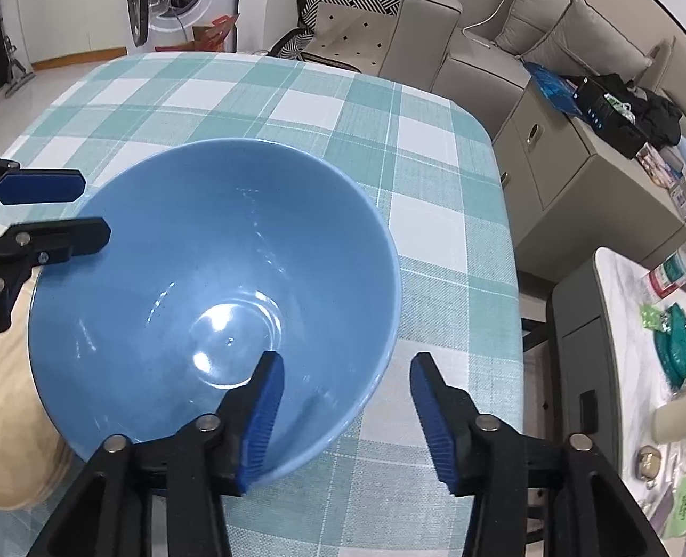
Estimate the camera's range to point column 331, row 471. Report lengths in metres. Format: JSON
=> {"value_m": 0.178}
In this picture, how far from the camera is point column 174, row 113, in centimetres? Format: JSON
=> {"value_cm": 31.9}
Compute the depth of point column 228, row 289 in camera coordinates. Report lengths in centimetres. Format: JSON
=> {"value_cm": 18.9}
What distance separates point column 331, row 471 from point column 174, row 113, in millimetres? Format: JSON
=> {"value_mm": 400}
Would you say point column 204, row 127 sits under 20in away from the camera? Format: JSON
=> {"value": true}
